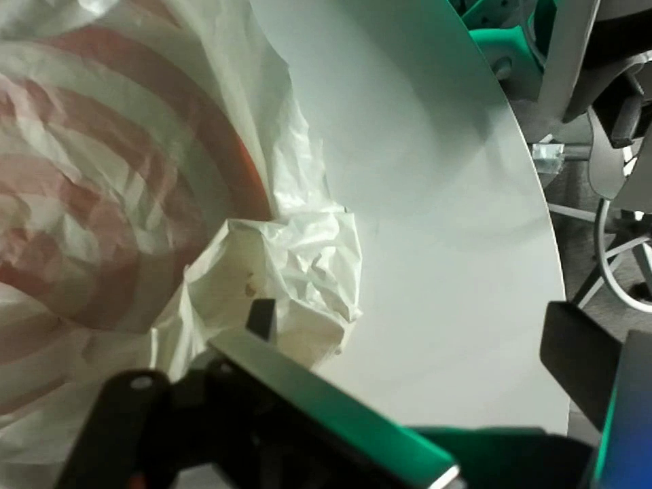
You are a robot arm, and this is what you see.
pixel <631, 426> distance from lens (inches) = 3
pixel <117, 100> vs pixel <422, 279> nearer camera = pixel <117, 100>
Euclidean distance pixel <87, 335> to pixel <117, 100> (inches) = 6
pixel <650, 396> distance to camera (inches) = 4
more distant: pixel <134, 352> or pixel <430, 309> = pixel <430, 309>
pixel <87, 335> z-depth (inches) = 11
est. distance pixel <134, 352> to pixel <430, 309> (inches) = 8
